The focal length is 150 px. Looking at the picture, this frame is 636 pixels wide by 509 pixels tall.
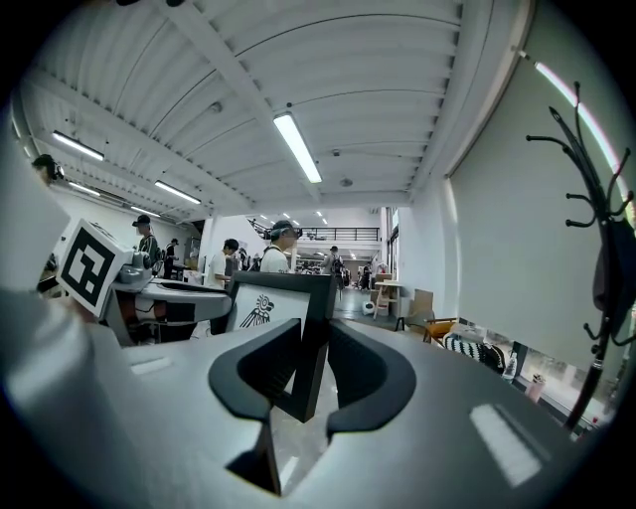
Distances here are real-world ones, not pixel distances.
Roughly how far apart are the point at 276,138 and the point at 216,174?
172.1 cm

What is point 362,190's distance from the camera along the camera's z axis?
293.2 cm

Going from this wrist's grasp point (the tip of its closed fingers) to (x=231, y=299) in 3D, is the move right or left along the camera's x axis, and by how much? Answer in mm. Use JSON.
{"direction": "left", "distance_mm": 92}

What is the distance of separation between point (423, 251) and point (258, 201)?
3.891 meters

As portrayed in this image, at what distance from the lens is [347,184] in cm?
209.4

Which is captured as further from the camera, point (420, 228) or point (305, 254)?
point (305, 254)

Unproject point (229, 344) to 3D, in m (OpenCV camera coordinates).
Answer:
(-0.043, 0.047, 0.060)

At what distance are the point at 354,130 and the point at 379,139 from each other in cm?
35.7

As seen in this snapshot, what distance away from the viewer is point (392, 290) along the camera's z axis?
2.875m

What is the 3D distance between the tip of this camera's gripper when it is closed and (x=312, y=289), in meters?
0.023

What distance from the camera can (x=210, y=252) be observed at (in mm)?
3894

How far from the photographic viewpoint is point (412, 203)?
8.716 ft

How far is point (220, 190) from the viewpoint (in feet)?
9.849

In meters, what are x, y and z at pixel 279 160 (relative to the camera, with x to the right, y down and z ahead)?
(-0.610, -1.430, 2.204)

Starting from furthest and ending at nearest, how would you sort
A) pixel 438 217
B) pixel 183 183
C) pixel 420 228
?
pixel 183 183 > pixel 420 228 > pixel 438 217

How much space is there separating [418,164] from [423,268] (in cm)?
166.5

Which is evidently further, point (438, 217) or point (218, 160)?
point (218, 160)

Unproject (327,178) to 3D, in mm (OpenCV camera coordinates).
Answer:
(188, -1298, 2629)

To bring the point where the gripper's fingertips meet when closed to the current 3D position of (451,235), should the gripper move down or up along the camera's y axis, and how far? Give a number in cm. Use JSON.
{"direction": "up", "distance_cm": 22.0}

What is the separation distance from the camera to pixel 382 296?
2891 millimetres

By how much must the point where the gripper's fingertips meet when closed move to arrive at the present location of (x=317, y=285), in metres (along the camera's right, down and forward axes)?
(0.007, -0.025, 0.004)

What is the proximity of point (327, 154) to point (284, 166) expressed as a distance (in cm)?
79.5

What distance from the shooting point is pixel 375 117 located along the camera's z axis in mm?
1303

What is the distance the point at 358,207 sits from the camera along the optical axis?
310.2 centimetres

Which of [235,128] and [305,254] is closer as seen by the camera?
[235,128]

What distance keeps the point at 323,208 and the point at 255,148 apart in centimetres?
181.3

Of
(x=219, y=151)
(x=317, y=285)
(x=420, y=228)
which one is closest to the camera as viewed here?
(x=317, y=285)
